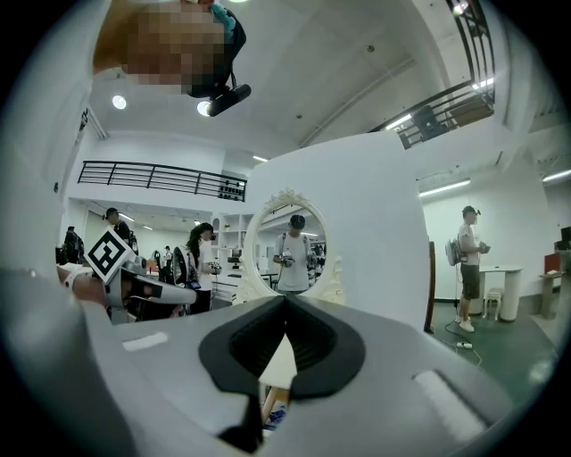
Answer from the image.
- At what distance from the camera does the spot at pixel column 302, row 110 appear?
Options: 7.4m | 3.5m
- 3.5m
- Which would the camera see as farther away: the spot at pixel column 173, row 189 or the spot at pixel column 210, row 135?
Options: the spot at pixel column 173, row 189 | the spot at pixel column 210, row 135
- the spot at pixel column 210, row 135
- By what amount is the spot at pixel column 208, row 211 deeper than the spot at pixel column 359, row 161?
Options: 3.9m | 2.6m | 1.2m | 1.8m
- 2.6m
